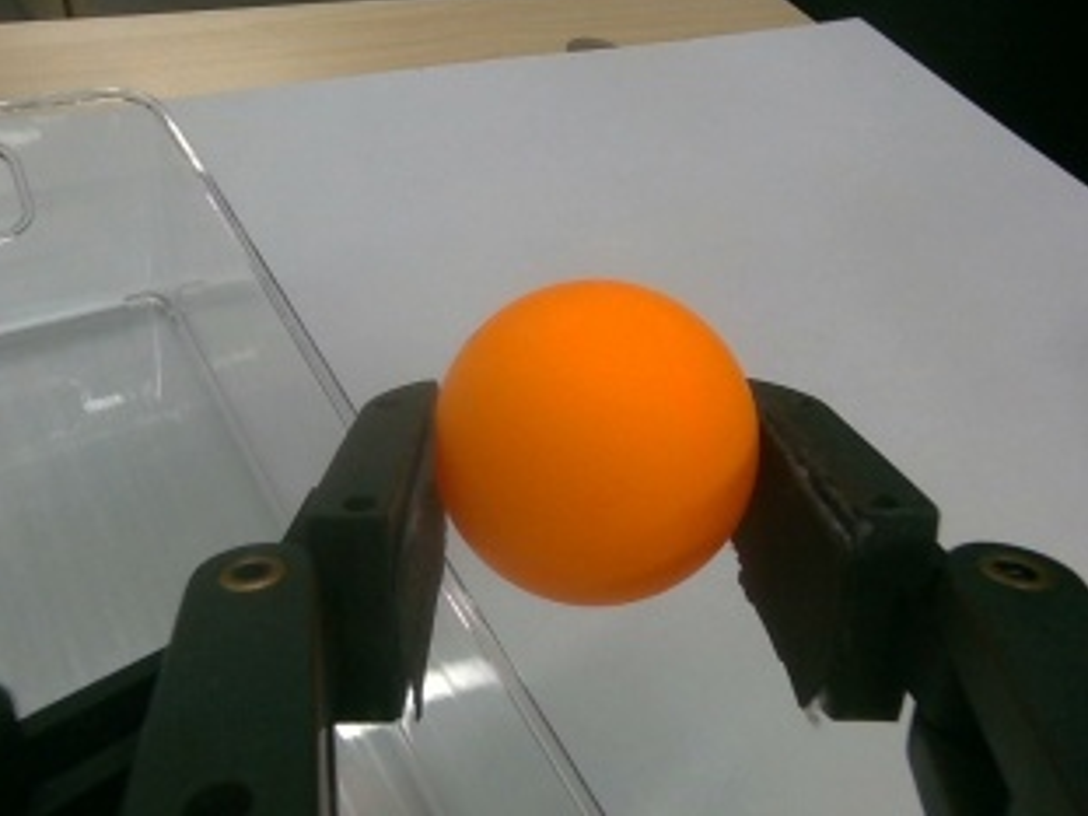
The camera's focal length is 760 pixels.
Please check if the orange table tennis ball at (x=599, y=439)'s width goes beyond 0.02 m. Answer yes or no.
Yes.
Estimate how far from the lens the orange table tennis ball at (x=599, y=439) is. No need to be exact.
~0.07 m.
